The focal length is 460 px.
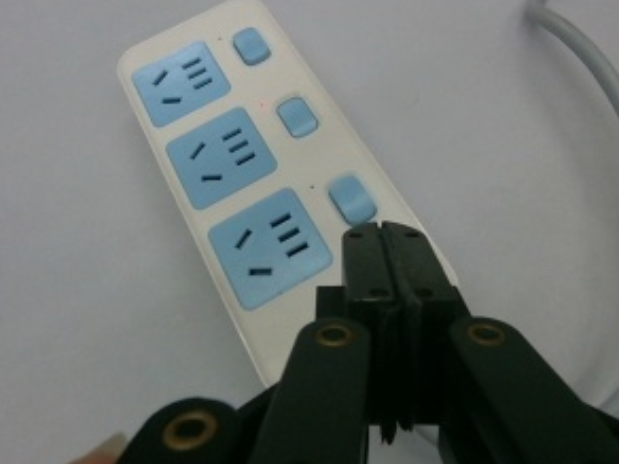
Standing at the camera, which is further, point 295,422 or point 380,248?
point 380,248

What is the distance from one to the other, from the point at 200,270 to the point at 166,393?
0.158ft

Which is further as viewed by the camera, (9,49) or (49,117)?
(9,49)

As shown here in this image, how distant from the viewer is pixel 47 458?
0.567ft

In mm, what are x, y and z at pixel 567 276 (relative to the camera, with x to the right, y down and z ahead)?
(98, 17, 168)

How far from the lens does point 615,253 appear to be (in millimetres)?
169

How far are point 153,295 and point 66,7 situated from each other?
0.183 metres

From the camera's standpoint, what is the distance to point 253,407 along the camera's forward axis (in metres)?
0.066

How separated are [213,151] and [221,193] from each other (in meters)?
0.019

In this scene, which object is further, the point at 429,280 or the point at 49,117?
the point at 49,117

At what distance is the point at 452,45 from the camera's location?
216 millimetres

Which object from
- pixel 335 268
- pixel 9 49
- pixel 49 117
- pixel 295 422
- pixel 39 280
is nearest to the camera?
pixel 295 422

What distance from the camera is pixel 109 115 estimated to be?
0.230 m

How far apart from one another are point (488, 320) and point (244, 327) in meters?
0.092

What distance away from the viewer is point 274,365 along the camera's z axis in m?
0.143

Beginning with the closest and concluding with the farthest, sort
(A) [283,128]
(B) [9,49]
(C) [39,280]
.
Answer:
(A) [283,128], (C) [39,280], (B) [9,49]

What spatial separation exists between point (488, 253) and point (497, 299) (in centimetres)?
1.9

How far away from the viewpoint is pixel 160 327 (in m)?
0.185

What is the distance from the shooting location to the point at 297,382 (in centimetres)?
6.1

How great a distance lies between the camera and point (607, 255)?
6.65 inches

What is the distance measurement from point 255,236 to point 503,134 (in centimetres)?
11.7

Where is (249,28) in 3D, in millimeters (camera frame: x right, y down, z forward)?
(-25, -87, 197)

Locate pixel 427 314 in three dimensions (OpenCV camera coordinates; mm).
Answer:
(20, 14, 75)
